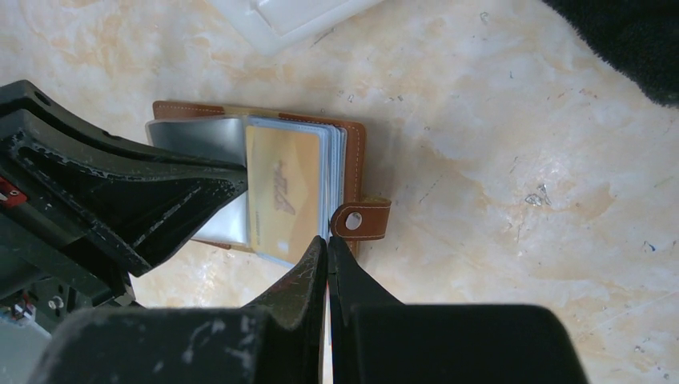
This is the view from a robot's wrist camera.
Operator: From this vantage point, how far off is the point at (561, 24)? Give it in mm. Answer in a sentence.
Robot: Measured from the camera, the point at (561, 24) is 156 millimeters away.
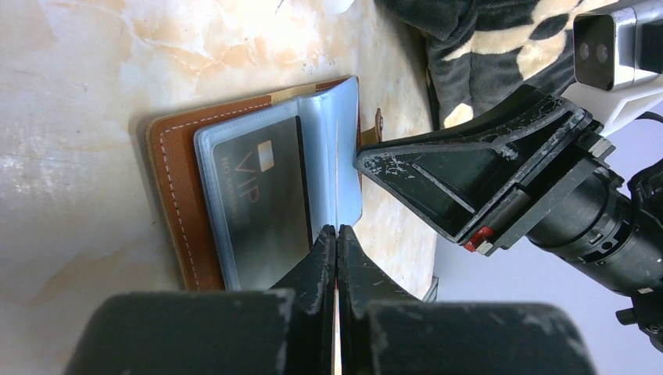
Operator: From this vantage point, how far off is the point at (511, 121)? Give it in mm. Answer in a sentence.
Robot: Measured from the camera, the point at (511, 121) is 194 millimeters away.
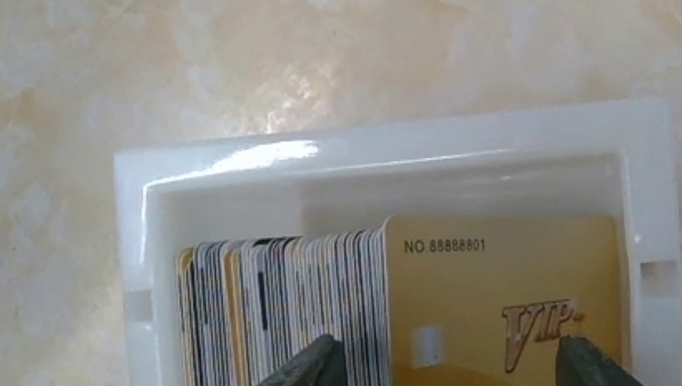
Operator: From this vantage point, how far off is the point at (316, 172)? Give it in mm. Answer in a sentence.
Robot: Measured from the camera, the point at (316, 172) is 156 millimeters away.
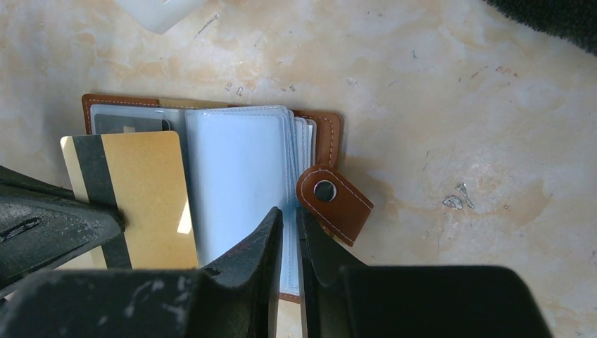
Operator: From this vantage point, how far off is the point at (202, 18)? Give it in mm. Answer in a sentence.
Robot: Measured from the camera, the point at (202, 18) is 153 millimeters away.
